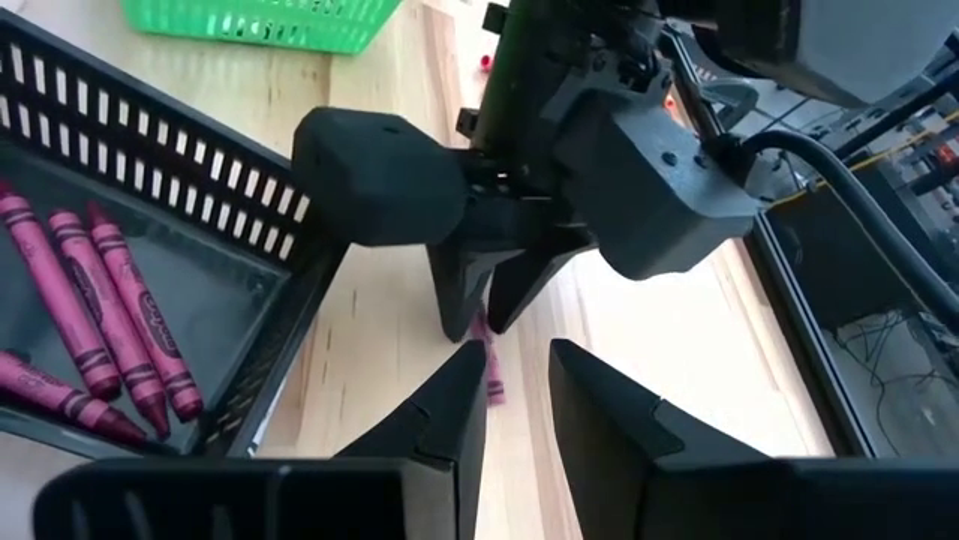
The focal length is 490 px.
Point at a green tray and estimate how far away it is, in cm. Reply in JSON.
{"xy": [318, 24], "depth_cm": 27.9}
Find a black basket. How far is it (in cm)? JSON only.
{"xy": [105, 143], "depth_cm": 18.3}
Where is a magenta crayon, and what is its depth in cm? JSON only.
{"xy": [78, 330], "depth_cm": 16.4}
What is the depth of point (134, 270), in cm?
18.3
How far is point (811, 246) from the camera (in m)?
2.090
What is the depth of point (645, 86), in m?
0.192
